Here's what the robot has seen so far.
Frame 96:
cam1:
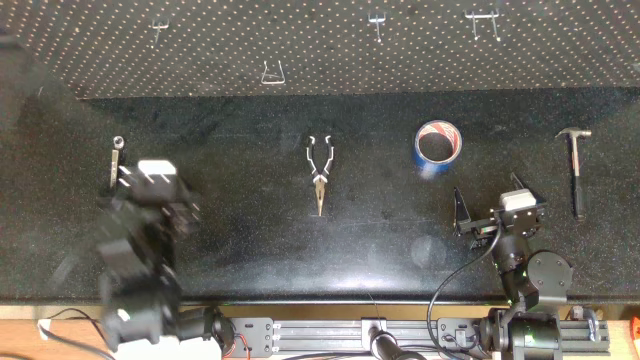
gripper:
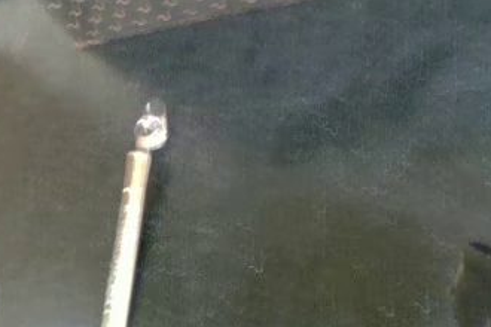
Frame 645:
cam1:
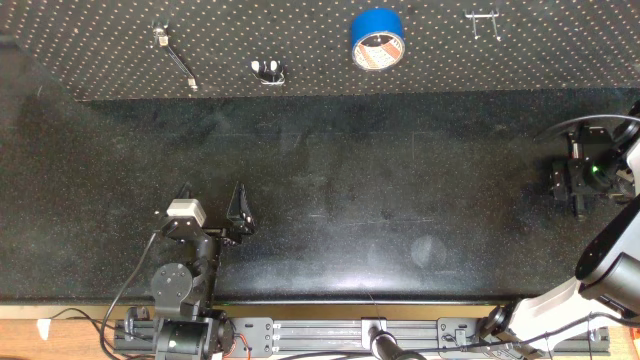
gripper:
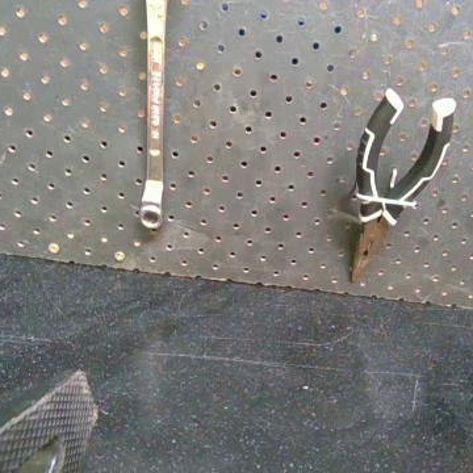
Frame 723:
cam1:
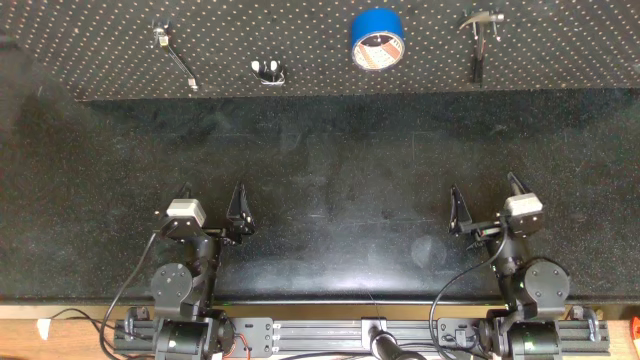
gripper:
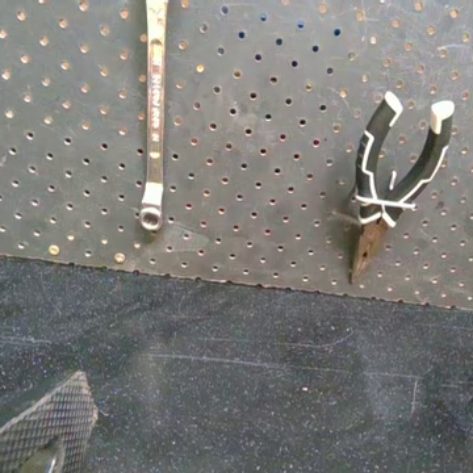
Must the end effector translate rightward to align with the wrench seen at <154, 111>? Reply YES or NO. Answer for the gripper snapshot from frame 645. NO.
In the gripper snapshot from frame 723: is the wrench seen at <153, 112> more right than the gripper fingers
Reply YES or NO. NO.
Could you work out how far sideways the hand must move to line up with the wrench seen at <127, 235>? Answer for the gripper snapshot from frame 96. Left: 6.7 cm.
